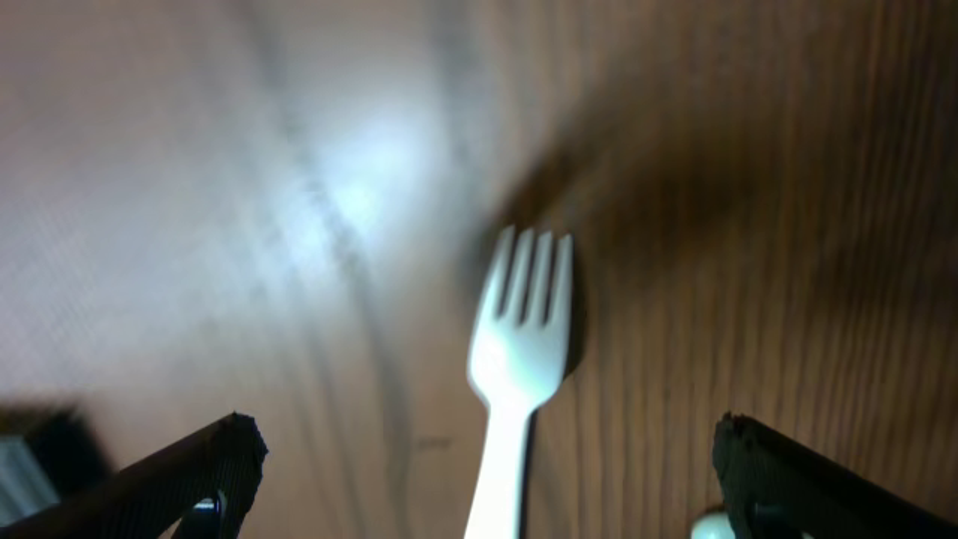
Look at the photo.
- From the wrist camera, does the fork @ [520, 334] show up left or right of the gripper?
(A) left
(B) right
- B
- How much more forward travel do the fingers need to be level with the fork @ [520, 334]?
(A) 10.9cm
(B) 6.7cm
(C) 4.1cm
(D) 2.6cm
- C
